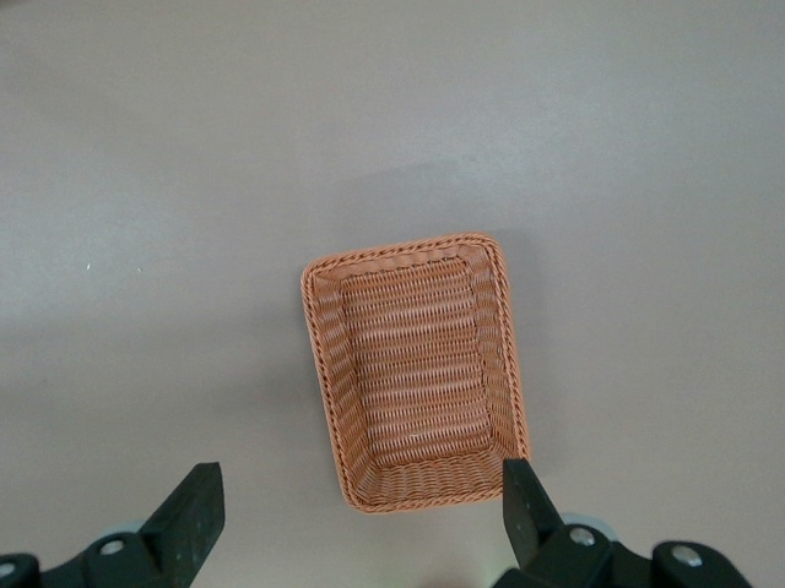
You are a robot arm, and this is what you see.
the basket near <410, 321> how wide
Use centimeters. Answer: 24.3
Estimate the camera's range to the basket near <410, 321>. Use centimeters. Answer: 63.2
